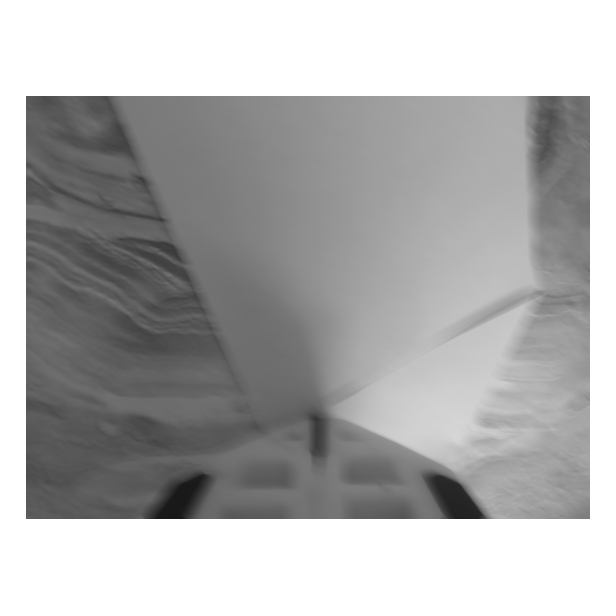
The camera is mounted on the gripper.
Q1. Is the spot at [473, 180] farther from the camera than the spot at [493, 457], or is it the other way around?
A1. spot at [493, 457]

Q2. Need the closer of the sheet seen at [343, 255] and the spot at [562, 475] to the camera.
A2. sheet seen at [343, 255]

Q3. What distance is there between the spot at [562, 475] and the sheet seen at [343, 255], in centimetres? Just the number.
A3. 15.7

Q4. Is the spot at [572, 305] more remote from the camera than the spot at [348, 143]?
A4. yes

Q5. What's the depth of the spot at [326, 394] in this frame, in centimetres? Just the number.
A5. 9.1

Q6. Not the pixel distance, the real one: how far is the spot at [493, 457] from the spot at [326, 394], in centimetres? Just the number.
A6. 8.4

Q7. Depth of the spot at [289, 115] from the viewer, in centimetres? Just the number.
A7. 6.8

